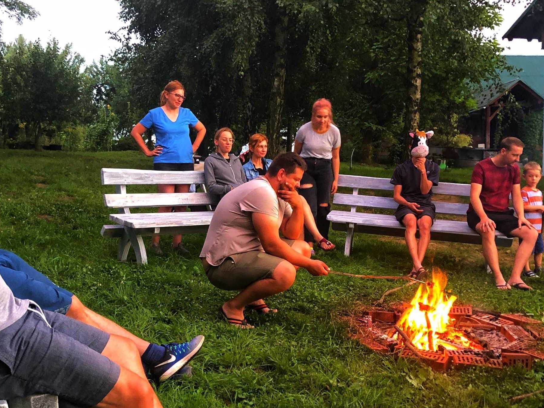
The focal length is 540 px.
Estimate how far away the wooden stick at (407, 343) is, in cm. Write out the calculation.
Edge pixels: (396, 325), (418, 357)
Real size: about 27.5 cm
Apparent size = sqrt((418 - 396)^2 + (357 - 325)^2) = 39 px
Distance = focal length * real size / apparent size = 540 * 27.5 / 39 = 380.8 cm
